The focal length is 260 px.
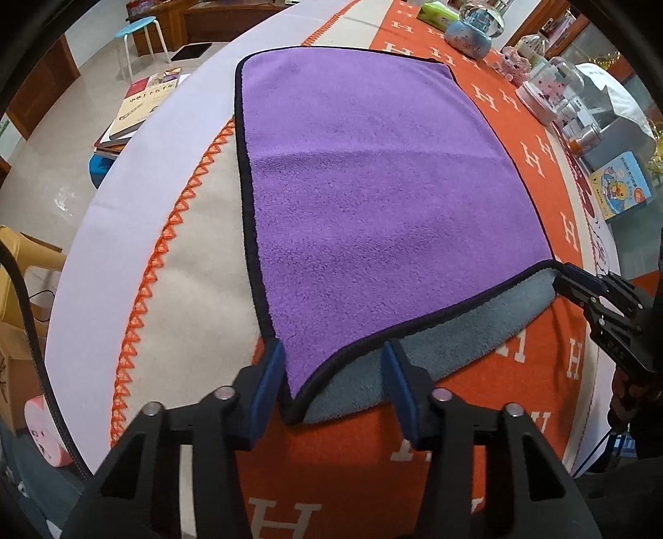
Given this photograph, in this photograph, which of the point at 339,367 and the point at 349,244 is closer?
the point at 339,367

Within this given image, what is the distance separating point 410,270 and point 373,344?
0.058 meters

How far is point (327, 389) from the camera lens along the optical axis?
0.113 m

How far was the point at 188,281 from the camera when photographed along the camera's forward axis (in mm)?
131

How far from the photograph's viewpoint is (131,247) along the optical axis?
12.7cm

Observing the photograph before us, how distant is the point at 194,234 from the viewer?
13.7 centimetres

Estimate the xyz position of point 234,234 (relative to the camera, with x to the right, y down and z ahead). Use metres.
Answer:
(-0.056, -0.027, 0.142)

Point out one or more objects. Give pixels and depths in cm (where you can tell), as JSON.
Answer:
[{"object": "orange H-patterned tablecloth", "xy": [340, 460], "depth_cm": 12.4}, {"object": "purple towel", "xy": [373, 186], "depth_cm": 16.4}, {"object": "blue stool", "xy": [136, 26]}]

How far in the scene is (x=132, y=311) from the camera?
11.9 centimetres

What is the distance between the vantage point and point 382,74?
0.674ft

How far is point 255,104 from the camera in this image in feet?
0.532

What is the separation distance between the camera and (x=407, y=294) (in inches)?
5.89

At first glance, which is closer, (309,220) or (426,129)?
(309,220)

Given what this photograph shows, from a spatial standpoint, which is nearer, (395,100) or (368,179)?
(368,179)

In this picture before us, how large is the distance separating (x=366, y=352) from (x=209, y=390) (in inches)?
3.48

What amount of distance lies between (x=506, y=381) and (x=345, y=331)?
0.479ft

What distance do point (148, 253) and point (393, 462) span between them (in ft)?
0.664

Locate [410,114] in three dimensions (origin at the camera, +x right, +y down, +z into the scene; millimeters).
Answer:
(76, -156, 194)
